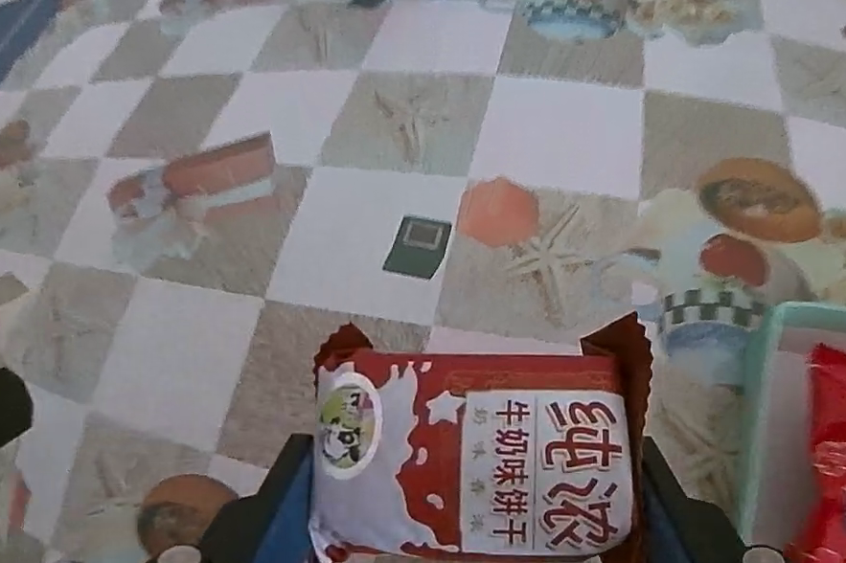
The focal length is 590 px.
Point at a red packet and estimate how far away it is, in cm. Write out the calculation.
Pixel: (440, 455)
Edges: (315, 459), (638, 469)
Size in the image = sqrt((638 - 315)**2 + (469 - 459)**2) = 323 px
Physical size ~ 5.8 cm
Depth = focal length * physical size / size in the image = 590 * 5.8 / 323 = 10.6 cm
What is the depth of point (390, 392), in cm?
10.6
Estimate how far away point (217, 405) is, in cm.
19.9
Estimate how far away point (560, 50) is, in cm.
26.1
